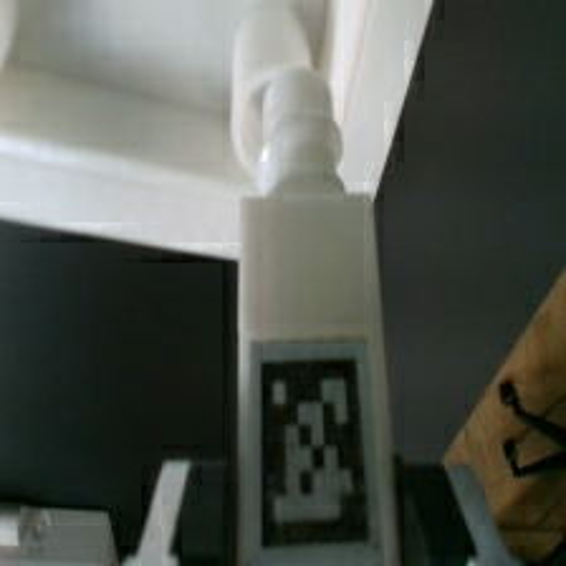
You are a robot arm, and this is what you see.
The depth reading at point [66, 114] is 0.165m.
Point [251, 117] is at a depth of 0.156m.
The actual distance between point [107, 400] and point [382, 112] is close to 0.230m.
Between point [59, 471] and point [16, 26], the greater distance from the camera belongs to point [59, 471].
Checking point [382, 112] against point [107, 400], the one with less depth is point [382, 112].
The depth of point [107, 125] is 0.167m.
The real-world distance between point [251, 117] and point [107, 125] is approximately 0.062m.
